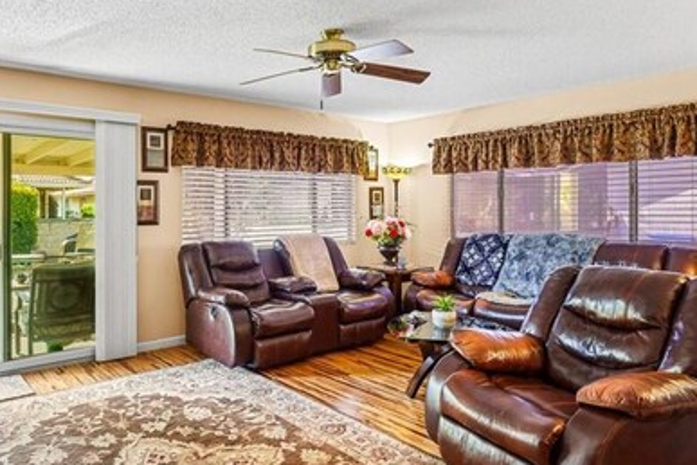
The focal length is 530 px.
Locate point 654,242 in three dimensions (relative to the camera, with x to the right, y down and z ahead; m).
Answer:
(2.60, 0.08, 5.03)

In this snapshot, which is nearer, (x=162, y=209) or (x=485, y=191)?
(x=162, y=209)

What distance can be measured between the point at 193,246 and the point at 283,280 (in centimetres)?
94

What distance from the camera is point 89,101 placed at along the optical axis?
4.37 m

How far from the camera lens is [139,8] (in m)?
2.89

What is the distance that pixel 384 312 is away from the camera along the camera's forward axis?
5.49 meters

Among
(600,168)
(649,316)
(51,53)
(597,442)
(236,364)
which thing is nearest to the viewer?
(597,442)

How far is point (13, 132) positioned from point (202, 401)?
2699 millimetres

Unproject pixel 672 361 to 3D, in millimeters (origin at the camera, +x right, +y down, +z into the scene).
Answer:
(1390, 561, 2573)

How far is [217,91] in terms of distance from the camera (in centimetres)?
503

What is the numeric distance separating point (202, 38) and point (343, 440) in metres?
2.73

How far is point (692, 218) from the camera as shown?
4.89m

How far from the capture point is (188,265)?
4.81 meters

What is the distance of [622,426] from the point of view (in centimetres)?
217

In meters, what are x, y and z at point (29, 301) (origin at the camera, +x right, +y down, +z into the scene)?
(-2.78, 0.61, 4.23)

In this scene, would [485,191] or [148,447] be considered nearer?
[148,447]

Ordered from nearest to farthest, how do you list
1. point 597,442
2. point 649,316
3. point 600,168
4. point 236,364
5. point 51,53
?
1. point 597,442
2. point 649,316
3. point 51,53
4. point 236,364
5. point 600,168

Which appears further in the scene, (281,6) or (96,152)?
(96,152)

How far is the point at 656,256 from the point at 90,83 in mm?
4994

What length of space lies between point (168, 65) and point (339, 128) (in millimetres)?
2830

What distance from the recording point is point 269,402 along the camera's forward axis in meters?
3.65

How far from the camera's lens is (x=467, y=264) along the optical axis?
5838 mm

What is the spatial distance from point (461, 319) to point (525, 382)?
202 centimetres
